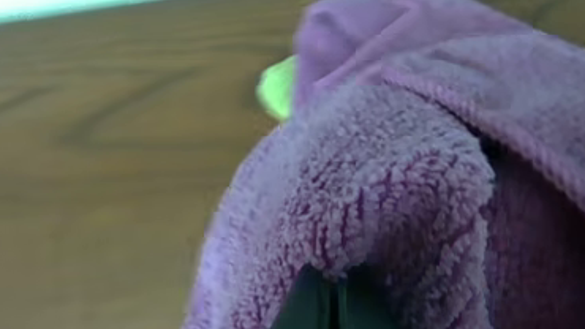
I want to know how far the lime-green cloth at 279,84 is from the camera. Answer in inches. The distance between the lens and the lime-green cloth at 279,84 is 13.5in.
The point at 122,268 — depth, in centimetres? The depth of the point at 122,268 is 35.0cm.
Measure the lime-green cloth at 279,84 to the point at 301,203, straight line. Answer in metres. The segment joining the lime-green cloth at 279,84 and the point at 301,203 has a length of 0.257m.
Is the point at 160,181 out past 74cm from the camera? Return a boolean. False
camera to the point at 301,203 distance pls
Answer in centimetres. Measured from the camera, the point at 301,203 is 9.3cm away.
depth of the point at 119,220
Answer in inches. Seen from the camera, the point at 119,220 lies at a depth of 14.1in.
